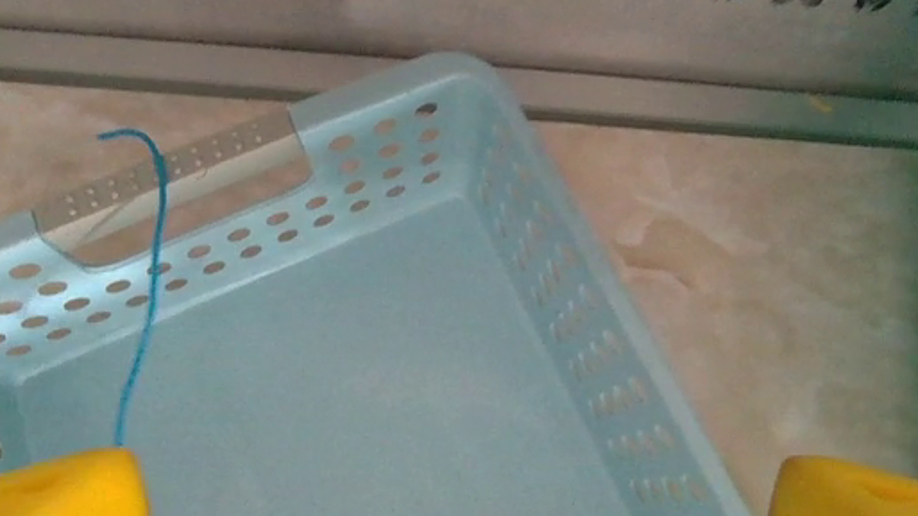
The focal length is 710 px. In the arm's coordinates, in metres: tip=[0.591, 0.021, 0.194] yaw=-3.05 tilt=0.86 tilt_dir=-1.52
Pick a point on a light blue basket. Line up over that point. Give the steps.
Light blue basket: at (580, 316)
Spot straight below the gripper: (432, 513)
Error right in the picture ≈ 0.044 m
Error up in the picture ≈ 0.057 m
Picture right, in the arm's axes = (cos(yaw), sin(yaw)) = (cos(-3.05), sin(-3.05)) = (-0.996, -0.091)
Picture up, in the arm's axes = (-sin(yaw), cos(yaw)) = (0.091, -0.996)
Move = error right × picture right + error up × picture up = 0.044 × (-0.996, -0.091) + 0.057 × (0.091, -0.996) = (-0.039, -0.061) m
Target = tip + move = (0.591, 0.021) + (-0.039, -0.061) = (0.552, -0.040) m
Distance to move = √((-0.039)² + (-0.061)²) = 0.072 m
Lined up before the move (within 0.02 m)? 0.072 ≥ 0.02, so no
